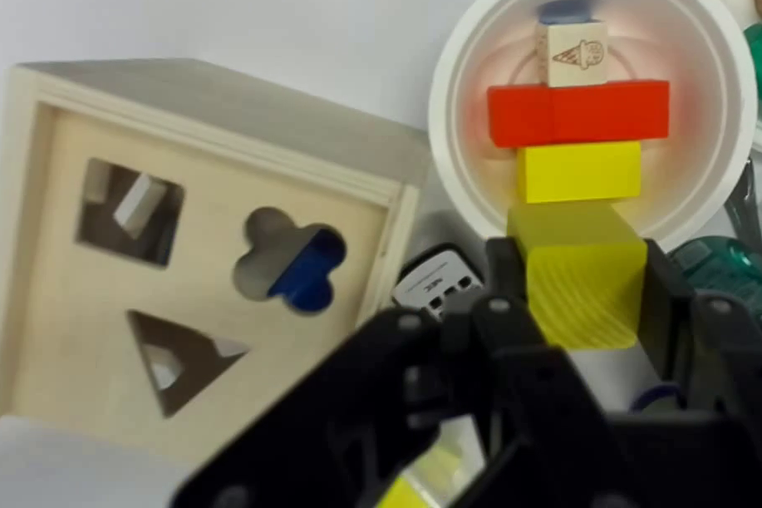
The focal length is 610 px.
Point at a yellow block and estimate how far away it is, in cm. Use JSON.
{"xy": [567, 172], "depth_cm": 31.3}
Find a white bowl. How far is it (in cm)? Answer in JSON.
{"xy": [677, 43], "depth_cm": 29.7}
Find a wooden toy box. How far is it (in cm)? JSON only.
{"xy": [257, 147], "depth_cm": 20.4}
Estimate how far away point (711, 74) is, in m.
0.289
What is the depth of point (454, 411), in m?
0.122
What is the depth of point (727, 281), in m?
0.282
